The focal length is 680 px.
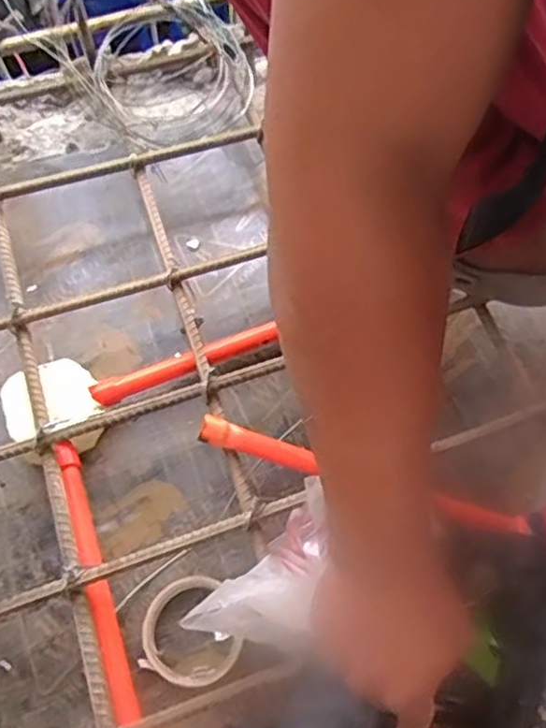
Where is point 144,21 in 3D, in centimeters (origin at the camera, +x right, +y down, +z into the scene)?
(-16.1, -43.1, 87.5)

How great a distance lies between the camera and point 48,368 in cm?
68.8

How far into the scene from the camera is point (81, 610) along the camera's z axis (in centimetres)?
57.5

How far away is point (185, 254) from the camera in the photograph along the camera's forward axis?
2.641ft

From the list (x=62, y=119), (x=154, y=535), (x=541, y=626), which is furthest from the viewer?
(x=62, y=119)

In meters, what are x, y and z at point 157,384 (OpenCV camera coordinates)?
(-0.119, 0.021, 0.715)

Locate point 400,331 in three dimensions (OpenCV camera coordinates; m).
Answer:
(0.063, -0.016, 0.332)

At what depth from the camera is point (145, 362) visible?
2.486 ft

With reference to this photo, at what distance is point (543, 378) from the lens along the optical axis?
0.735 metres

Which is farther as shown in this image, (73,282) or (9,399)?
(73,282)

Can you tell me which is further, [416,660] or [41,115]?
[41,115]

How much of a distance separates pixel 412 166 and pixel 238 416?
0.443 m

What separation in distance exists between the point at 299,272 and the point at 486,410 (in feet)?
1.622

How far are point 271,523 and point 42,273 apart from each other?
0.410 m

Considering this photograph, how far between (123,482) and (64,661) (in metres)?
0.164

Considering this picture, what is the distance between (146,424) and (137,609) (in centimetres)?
18.0

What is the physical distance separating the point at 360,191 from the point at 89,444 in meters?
0.484

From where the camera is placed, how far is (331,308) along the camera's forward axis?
1.024 feet

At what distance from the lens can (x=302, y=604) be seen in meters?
0.515

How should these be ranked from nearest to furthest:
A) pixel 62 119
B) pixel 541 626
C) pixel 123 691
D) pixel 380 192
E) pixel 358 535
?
pixel 380 192, pixel 358 535, pixel 541 626, pixel 123 691, pixel 62 119

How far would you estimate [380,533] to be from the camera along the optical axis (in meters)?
0.383

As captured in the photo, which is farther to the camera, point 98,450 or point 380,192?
point 98,450

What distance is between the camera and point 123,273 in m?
0.816
